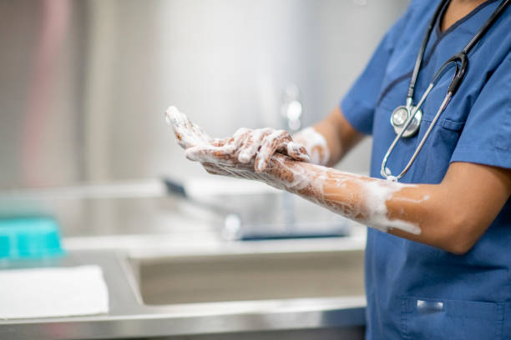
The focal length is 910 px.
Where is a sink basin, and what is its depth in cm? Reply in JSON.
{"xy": [250, 277], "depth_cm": 188.8}
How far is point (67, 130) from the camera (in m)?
1.947
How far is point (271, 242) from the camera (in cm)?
191.9
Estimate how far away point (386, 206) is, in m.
1.268
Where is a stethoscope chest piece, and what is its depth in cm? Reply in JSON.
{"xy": [402, 119], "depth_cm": 139.4}
